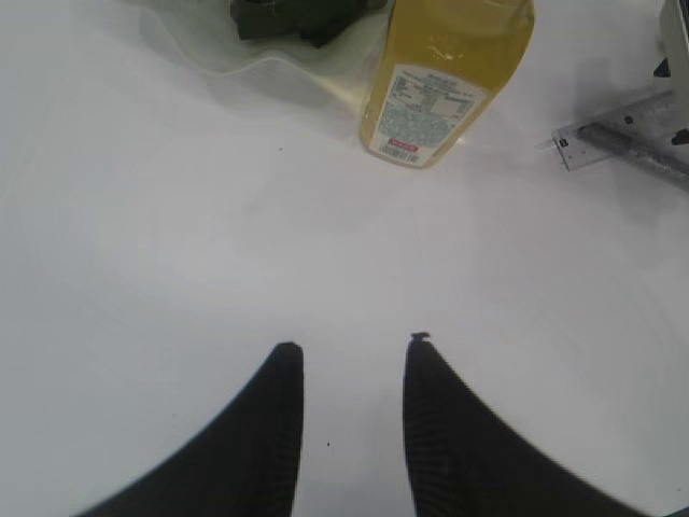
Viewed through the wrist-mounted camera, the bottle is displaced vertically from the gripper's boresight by 0.066 meters up.
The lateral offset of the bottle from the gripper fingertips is 0.042 meters to the right.
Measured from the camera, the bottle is 0.219 meters away.
